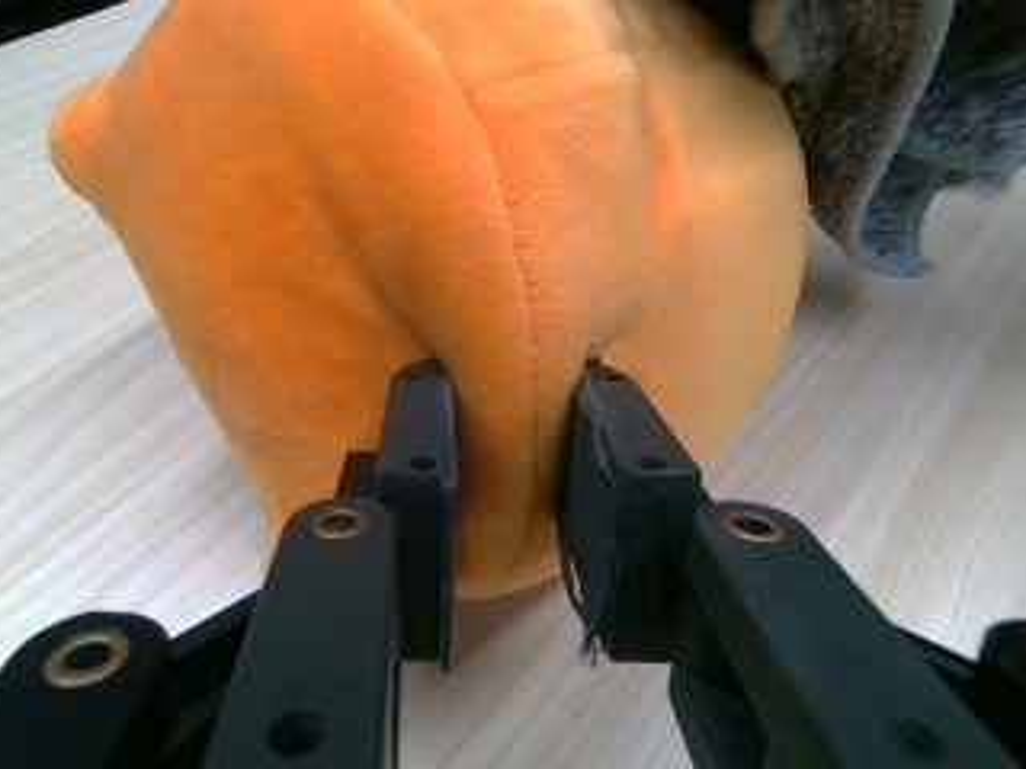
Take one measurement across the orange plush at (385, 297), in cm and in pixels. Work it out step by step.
Physical size ≈ 11.3 cm
Edges: (152, 297), (793, 297)
Apparent size = 793 - 152 = 641 px
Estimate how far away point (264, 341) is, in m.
0.103
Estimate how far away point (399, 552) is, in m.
0.072
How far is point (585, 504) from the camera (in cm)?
8.6
